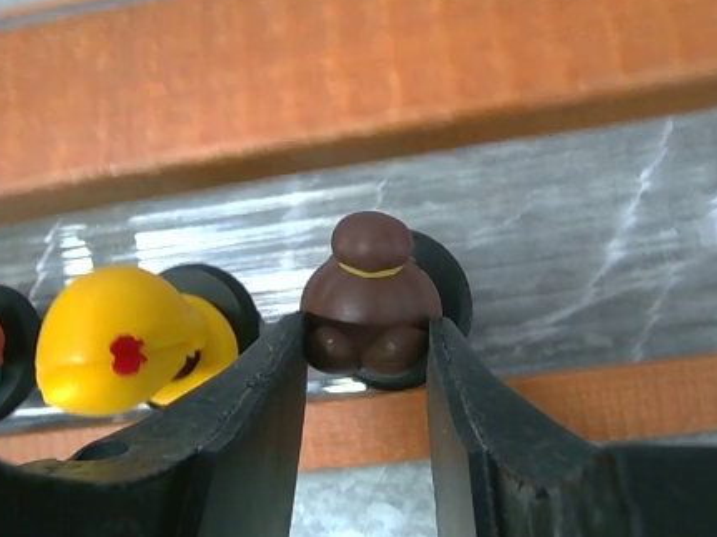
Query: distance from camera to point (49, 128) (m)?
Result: roughly 0.064m
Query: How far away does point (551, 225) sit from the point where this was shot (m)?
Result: roughly 0.212m
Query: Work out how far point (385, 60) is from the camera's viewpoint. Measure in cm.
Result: roughly 6.0cm
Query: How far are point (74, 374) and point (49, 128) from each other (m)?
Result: roughly 0.097m
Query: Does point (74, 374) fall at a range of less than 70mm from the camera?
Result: no
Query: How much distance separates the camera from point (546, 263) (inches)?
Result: roughly 8.2in
